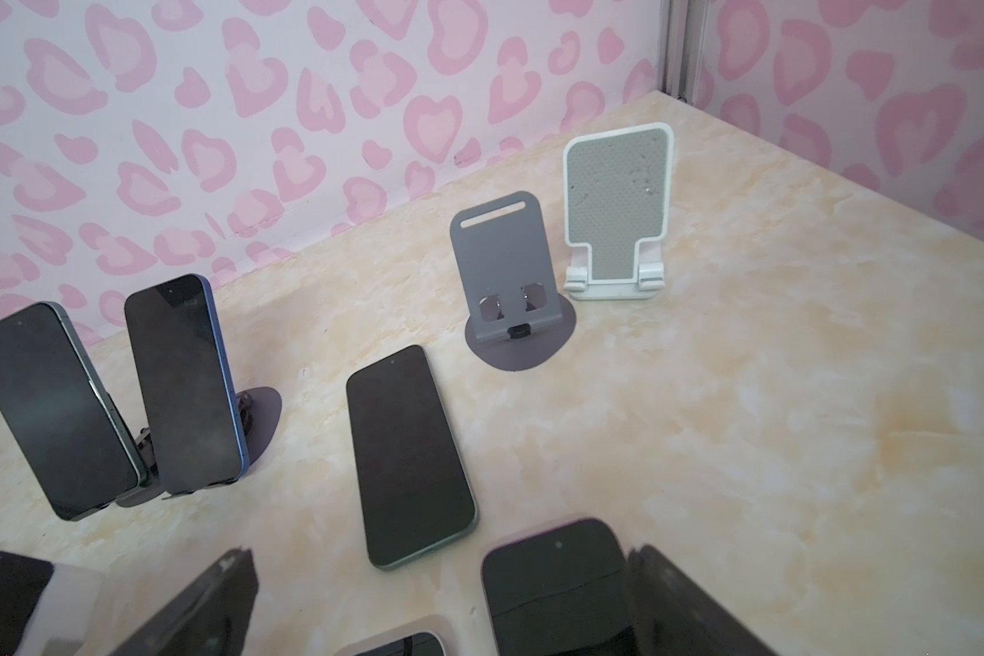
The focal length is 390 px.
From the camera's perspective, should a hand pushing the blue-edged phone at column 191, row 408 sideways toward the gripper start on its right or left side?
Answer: left
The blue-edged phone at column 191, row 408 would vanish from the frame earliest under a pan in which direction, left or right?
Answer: right
